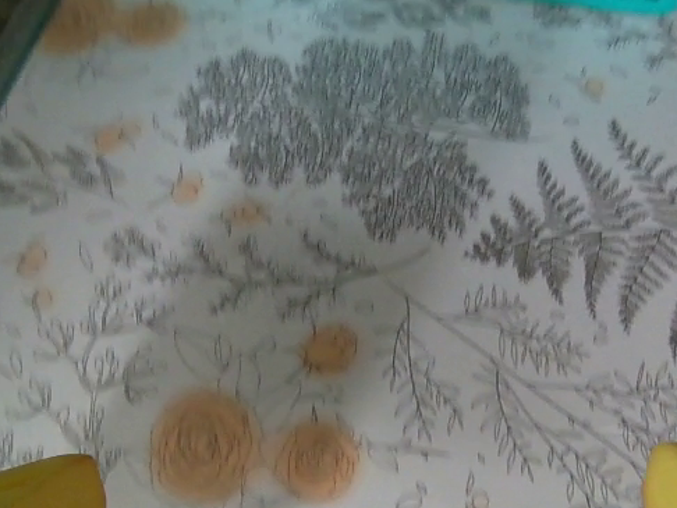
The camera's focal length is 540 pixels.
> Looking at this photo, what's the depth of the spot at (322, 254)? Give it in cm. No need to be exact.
22 cm
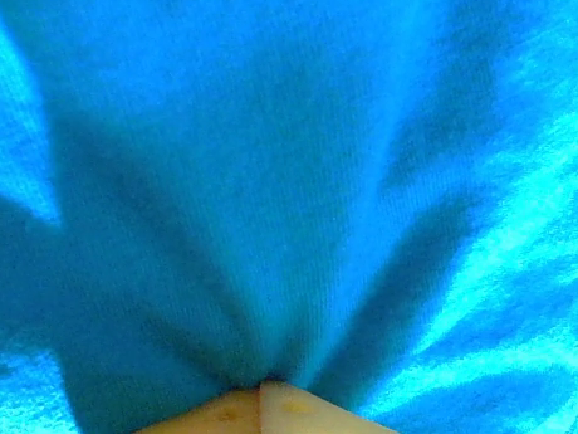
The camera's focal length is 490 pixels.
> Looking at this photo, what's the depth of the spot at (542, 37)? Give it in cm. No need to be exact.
8 cm
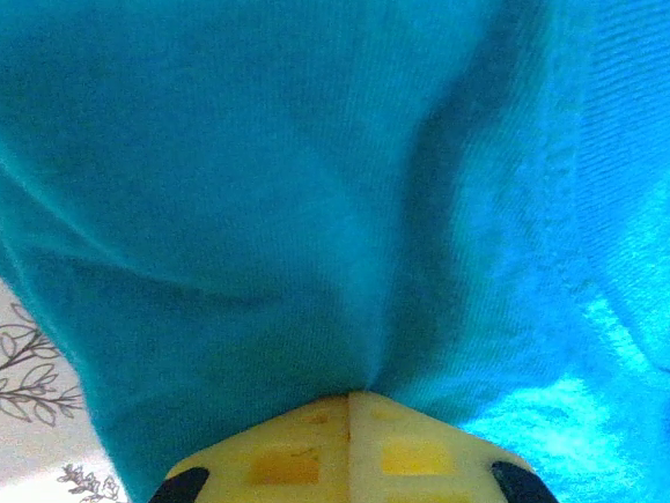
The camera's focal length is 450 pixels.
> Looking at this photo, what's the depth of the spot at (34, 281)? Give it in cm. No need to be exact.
7 cm
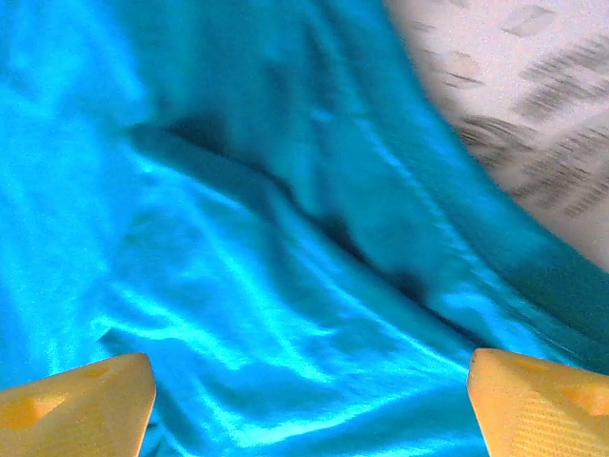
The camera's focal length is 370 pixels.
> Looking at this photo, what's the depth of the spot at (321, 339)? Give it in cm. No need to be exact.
14 cm
